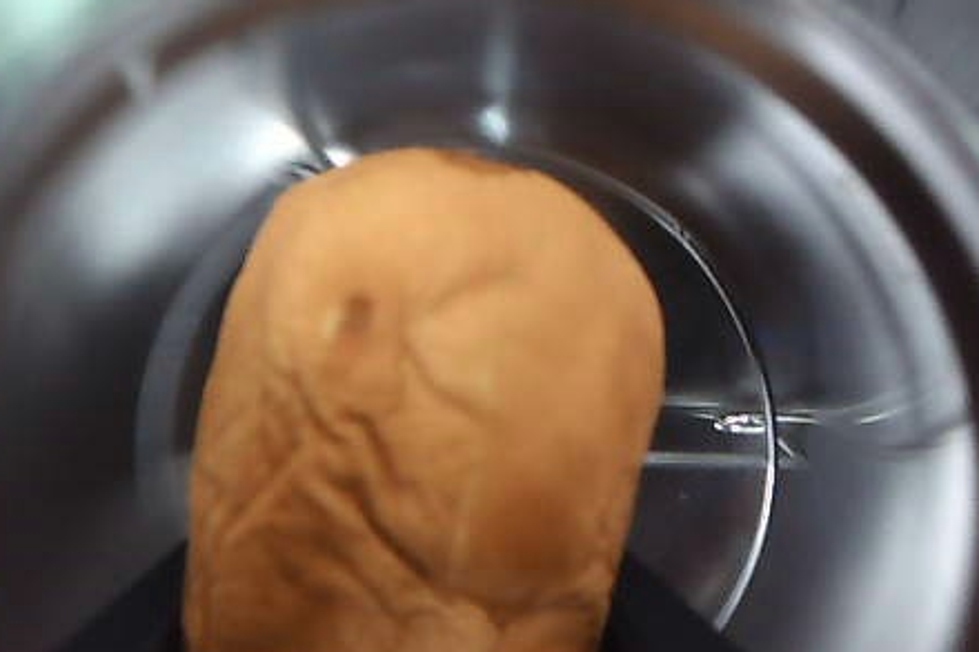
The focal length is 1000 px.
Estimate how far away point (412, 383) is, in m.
0.09
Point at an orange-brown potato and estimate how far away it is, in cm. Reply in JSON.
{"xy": [417, 499], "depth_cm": 8.4}
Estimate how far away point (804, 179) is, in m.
0.15
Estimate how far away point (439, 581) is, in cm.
8.5
